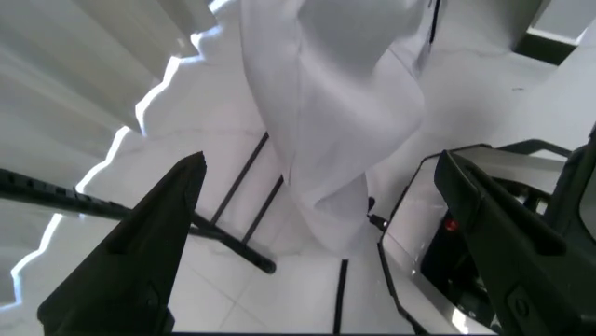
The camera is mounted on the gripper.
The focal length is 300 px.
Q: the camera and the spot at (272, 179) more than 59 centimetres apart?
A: yes
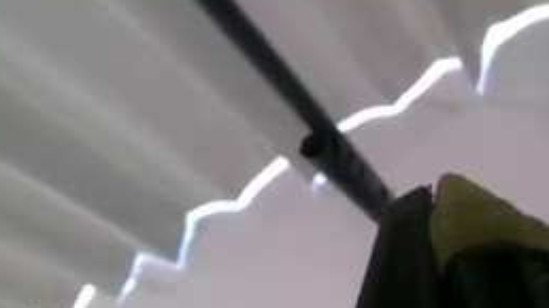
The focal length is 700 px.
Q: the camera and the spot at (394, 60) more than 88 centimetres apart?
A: yes
